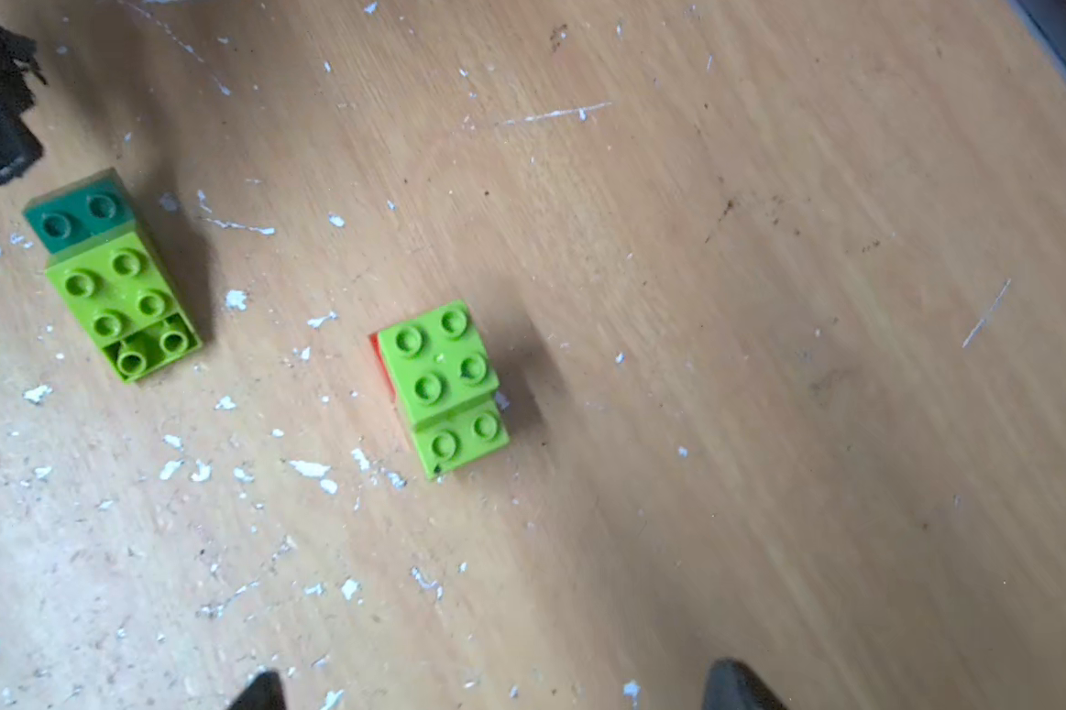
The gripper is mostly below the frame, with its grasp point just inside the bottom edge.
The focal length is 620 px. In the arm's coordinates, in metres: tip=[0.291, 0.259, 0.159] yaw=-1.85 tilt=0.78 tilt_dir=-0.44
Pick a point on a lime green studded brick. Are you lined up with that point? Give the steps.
Lime green studded brick: at (430, 349)
Spot straight below the gripper: (428, 614)
Error right in the picture ≈ -0.007 m
Error up in the picture ≈ 0.081 m
Picture right, in the arm's axes = (cos(yaw), sin(yaw)) = (cos(-1.85), sin(-1.85)) = (-0.276, -0.961)
Picture up, in the arm's axes = (-sin(yaw), cos(yaw)) = (0.961, -0.276)
Move = error right × picture right + error up × picture up = -0.007 × (-0.276, -0.961) + 0.081 × (0.961, -0.276) = (0.080, -0.016) m
New position = tip + move = (0.291, 0.259) + (0.080, -0.016) = (0.371, 0.243) m
Distance to move = √(0.080² + (-0.016)²) = 0.082 m
Lined up (within 0.02 m)? 0.082 ≥ 0.02, so no
